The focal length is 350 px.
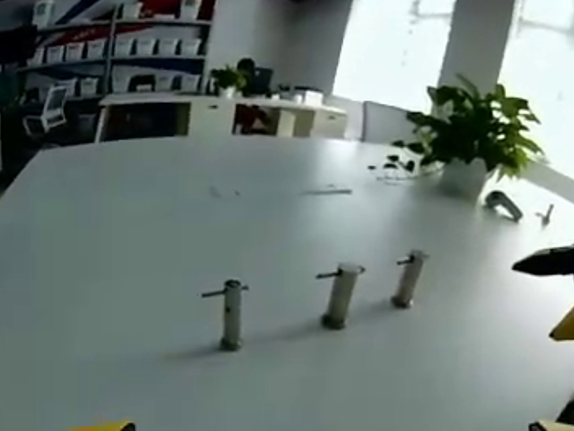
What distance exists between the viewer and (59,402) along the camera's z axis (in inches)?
7.44

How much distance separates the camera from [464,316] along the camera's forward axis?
356 mm

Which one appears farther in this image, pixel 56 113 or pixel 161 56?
pixel 161 56

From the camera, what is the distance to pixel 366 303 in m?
0.361

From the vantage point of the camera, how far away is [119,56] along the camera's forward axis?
13.504ft

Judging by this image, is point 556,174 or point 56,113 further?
point 56,113

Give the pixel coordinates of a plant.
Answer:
(472,132)

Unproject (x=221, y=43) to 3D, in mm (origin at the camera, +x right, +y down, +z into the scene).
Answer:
(-1020, -2618, 4673)

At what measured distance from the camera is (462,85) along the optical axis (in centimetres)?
249.9

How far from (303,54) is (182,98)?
266.6 centimetres

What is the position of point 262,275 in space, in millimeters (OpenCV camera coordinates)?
(-28, 68, 386)

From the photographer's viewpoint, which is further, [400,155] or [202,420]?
[400,155]

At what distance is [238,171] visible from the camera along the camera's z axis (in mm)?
767

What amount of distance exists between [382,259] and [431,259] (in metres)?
0.088

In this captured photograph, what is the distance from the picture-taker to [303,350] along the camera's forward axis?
283 millimetres

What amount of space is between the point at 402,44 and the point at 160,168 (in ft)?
11.076

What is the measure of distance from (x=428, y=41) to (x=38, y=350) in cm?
364.7

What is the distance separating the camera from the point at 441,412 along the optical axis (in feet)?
0.737
